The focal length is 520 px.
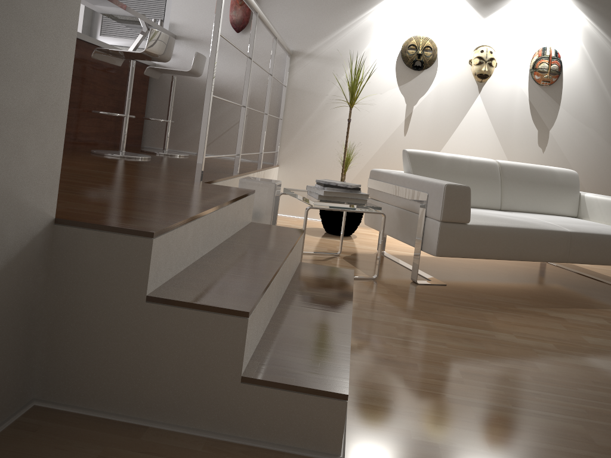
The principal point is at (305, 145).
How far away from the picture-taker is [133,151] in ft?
13.3

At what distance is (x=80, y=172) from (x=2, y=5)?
138 centimetres

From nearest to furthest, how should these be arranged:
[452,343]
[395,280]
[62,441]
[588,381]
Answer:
[62,441] → [588,381] → [452,343] → [395,280]

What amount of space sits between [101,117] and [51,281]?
2.96 metres

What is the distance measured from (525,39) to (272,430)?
417 cm

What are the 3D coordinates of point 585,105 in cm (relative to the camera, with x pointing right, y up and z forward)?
(239, 34, 447)

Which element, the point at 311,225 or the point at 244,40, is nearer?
the point at 311,225

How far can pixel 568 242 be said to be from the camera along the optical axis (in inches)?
119

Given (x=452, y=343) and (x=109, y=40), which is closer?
(x=452, y=343)

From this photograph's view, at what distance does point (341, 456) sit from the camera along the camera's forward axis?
1188 mm

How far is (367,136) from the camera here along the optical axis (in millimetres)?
4658

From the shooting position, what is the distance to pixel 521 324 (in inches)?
93.9

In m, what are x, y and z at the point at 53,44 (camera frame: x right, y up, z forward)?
(-0.56, 0.23, 1.17)

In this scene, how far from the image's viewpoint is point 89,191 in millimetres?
1747

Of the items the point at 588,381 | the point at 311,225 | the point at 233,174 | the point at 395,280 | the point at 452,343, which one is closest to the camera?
the point at 588,381

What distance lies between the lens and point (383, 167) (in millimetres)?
4643

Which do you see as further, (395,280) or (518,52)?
(518,52)

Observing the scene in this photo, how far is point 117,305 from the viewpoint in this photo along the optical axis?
125 centimetres

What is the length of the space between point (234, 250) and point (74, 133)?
2.35 meters

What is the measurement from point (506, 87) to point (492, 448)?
369 cm

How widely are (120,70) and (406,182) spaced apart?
2.51 metres

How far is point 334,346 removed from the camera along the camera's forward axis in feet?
4.78

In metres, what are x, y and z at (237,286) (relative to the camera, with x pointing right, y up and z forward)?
(-0.18, -0.38, 1.40)
